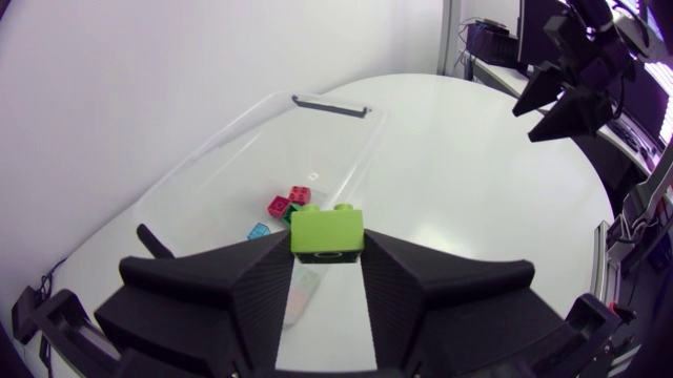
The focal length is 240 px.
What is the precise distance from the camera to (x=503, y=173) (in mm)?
419

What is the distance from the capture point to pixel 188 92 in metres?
0.458

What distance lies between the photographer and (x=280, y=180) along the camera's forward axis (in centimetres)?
40.1

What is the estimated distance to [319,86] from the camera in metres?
0.739

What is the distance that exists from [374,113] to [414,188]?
18.8cm

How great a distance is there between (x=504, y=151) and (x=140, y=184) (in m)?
0.900

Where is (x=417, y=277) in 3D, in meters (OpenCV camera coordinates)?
(0.020, 0.023, 0.045)

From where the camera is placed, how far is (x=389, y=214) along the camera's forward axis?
38.0 centimetres

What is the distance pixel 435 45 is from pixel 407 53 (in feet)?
1.159

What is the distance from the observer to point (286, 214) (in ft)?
1.221

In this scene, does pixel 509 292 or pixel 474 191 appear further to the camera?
pixel 474 191

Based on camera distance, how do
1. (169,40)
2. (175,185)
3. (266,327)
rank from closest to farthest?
(266,327) → (175,185) → (169,40)

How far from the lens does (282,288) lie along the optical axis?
0.265ft

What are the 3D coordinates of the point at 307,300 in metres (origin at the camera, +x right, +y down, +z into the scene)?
(-0.025, 0.173, 0.284)

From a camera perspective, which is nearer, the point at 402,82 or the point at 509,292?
the point at 509,292

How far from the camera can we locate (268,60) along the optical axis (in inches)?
22.26

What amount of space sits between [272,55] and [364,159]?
48.7 cm

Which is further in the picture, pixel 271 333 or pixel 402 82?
pixel 402 82

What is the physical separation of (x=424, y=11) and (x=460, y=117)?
74.7cm

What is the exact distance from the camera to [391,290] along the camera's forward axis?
2.35 inches

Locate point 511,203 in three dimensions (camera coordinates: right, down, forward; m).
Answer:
(0.362, 0.063, 0.361)

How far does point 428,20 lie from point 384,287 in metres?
1.359

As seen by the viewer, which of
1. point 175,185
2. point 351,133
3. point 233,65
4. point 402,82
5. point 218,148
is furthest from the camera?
point 402,82
